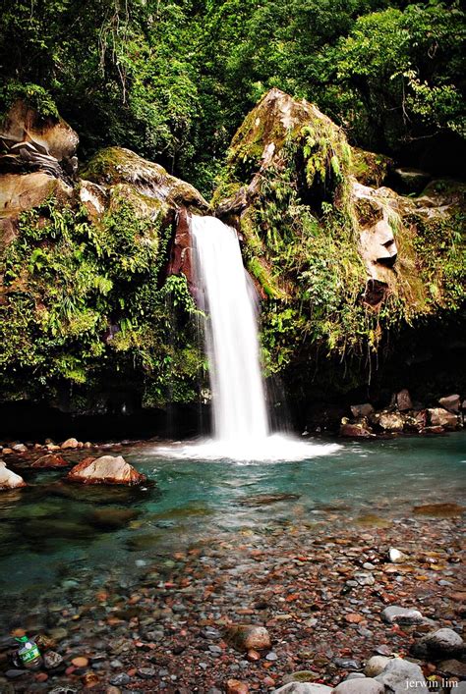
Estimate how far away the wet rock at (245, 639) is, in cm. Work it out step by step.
Endpoints: (225, 635), (270, 635)
True size ≈ 28.4 cm
Apparent size = 270 − 225 = 45 px
Focal length ≈ 470 px
Depth = focal length × true size / apparent size = 470 × 28.4 / 45 = 296.6 cm
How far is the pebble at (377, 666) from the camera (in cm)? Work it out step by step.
Endpoints: (383, 655), (367, 676)
True size ≈ 14.2 cm
Apparent size = √((383 − 367)² + (676 − 655)²) = 26 px
Depth = focal length × true size / apparent size = 470 × 14.2 / 26 = 256.7 cm
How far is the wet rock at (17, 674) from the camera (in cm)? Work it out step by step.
Endpoints: (5, 675), (28, 671)
True size ≈ 13.8 cm
Apparent size = √((28 − 5)² + (675 − 671)²) = 23 px
Depth = focal length × true size / apparent size = 470 × 13.8 / 23 = 282.0 cm
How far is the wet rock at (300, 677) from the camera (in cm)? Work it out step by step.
Endpoints: (282, 679), (319, 676)
True size ≈ 20.1 cm
Apparent size = √((319 − 282)² + (679 − 676)²) = 37 px
Depth = focal length × true size / apparent size = 470 × 20.1 / 37 = 255.3 cm
